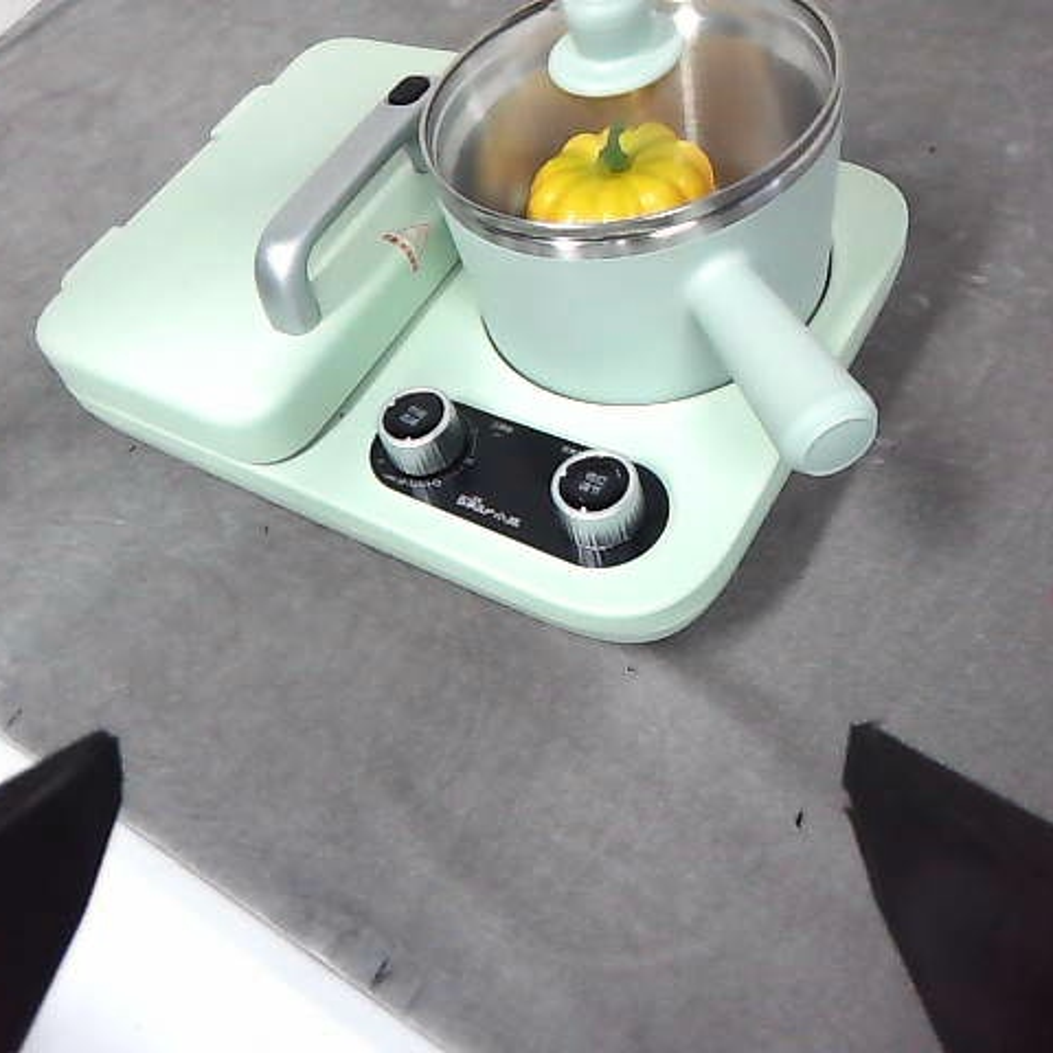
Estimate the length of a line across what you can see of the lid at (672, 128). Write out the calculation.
Actual span ≈ 15.5 cm
Opposite edges: (424, 128), (836, 128)
Span in pixels = 836 - 424 = 412 px
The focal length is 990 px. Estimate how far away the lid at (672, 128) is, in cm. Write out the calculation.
Depth = focal length * actual span / span in pixels = 990 * 15.5 / 412 = 37.2 cm
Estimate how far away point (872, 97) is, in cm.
56.8
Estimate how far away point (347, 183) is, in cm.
42.8
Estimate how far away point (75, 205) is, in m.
0.704
